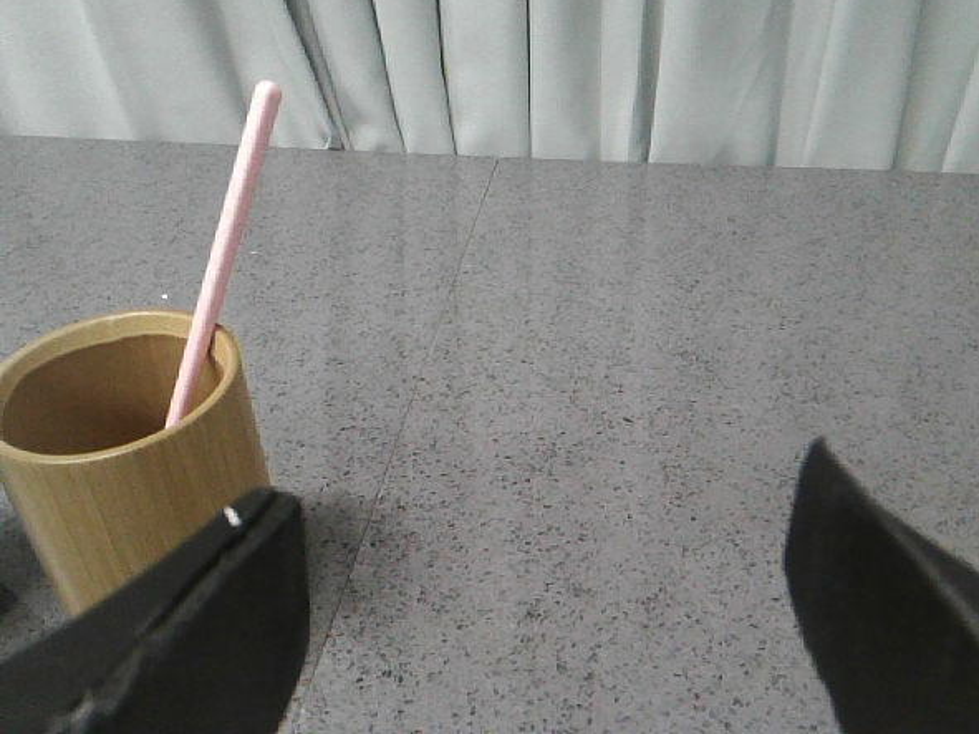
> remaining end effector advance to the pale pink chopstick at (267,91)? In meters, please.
About 0.177 m along the axis.
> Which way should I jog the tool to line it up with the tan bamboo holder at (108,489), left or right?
Looks like left.
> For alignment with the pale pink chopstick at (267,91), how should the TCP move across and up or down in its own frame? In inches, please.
The alignment correction needed for the pale pink chopstick at (267,91) in the end effector's frame is 3.5 in to the left and 1.8 in up.
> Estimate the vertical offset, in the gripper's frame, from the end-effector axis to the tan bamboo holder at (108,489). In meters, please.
The gripper's vertical error to the tan bamboo holder at (108,489), expressed in its own frame, is 0.067 m down.
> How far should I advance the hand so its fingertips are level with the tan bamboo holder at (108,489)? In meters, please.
Still 0.119 m.
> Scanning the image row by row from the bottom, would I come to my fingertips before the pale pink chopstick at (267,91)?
Yes.
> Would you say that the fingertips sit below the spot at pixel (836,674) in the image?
No.
